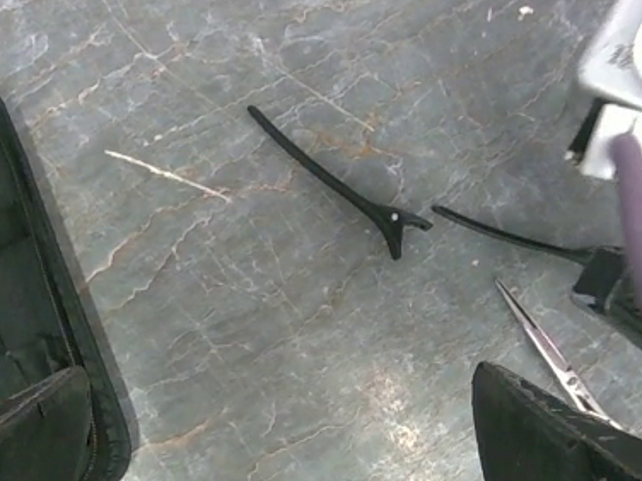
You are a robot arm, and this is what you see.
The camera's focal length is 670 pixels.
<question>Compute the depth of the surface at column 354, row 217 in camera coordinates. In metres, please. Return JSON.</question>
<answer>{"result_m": 0.368}</answer>
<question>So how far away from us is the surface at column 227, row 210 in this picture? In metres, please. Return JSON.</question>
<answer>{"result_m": 0.355}</answer>
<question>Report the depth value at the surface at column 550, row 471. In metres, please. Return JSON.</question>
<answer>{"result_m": 0.105}</answer>
